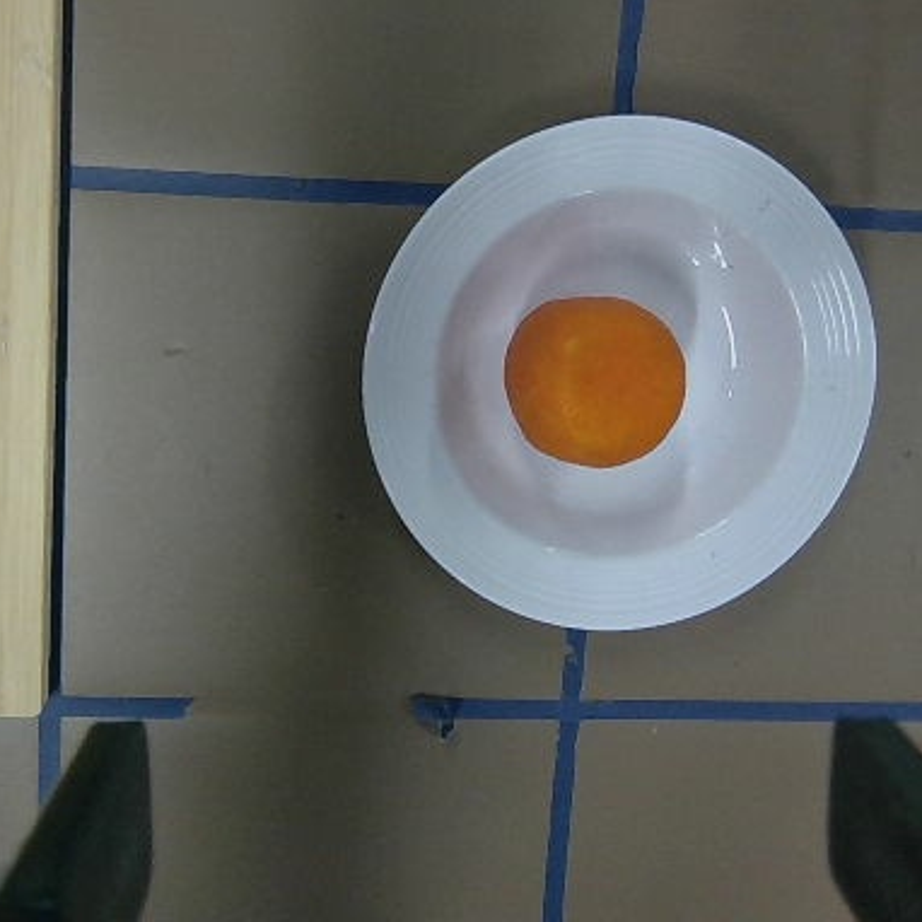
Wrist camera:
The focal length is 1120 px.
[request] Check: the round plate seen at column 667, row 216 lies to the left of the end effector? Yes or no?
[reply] No
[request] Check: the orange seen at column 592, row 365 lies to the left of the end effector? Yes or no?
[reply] No
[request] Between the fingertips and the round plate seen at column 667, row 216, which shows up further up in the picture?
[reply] The round plate seen at column 667, row 216
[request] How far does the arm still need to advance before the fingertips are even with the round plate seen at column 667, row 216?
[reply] 33.2 centimetres
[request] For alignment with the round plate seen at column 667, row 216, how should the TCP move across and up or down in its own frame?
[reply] Right 10.3 centimetres, then up 7.7 centimetres
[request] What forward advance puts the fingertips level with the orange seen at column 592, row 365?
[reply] 28.0 centimetres
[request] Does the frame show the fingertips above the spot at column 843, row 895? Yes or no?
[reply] Yes
